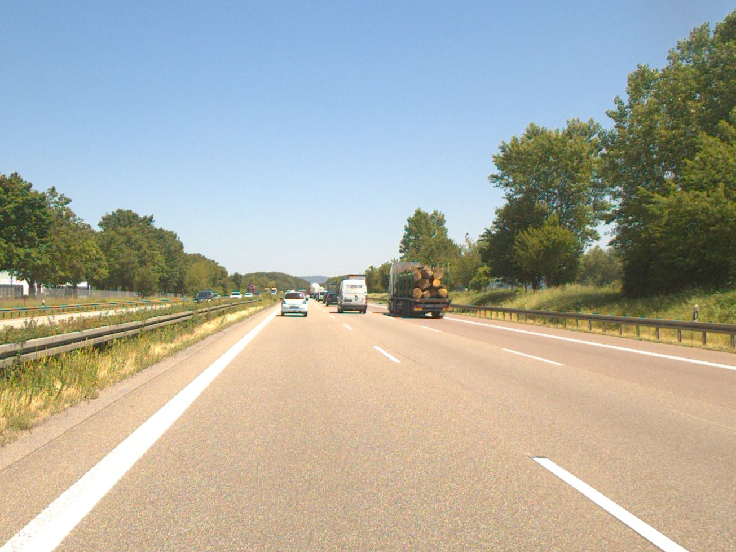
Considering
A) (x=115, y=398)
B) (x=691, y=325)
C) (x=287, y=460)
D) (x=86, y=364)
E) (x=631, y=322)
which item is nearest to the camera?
(x=287, y=460)

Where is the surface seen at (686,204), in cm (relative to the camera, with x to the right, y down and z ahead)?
(1442, -306, 4223)

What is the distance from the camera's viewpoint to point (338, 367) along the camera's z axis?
18967 millimetres

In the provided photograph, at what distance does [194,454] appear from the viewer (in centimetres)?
856

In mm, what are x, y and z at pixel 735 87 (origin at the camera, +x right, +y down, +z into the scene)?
(19579, -9579, 50026)

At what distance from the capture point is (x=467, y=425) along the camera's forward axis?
1077 cm

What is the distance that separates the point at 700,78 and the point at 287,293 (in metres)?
26.4

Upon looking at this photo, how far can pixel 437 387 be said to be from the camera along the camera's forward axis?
49.5 feet

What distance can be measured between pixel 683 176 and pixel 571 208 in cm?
3166

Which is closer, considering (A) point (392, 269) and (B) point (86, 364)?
(B) point (86, 364)

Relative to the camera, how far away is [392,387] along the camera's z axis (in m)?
15.0

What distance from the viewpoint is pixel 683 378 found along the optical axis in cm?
1799

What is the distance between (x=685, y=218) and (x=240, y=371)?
31.5m

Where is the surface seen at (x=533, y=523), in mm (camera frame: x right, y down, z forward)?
(1138, 1630, 6340)

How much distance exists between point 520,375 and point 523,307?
4639 centimetres

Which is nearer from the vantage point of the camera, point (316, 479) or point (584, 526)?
point (584, 526)

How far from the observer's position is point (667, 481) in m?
7.72

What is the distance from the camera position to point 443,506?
21.7 feet

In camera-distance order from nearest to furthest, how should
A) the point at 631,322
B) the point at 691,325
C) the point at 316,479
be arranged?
the point at 316,479 → the point at 691,325 → the point at 631,322

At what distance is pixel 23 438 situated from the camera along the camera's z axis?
31.1 ft

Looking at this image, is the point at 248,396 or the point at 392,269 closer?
the point at 248,396

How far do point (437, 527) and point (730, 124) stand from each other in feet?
151

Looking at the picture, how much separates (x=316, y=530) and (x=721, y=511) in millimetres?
3023
